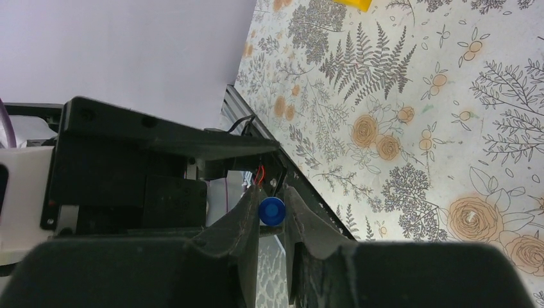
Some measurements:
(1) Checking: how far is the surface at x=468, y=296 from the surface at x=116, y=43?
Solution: about 29.4 in
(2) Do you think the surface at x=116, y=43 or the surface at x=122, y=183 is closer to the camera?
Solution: the surface at x=122, y=183
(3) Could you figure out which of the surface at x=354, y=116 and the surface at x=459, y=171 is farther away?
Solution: the surface at x=354, y=116
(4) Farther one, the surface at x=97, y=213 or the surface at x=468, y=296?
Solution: the surface at x=97, y=213
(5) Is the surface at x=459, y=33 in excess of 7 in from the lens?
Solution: yes
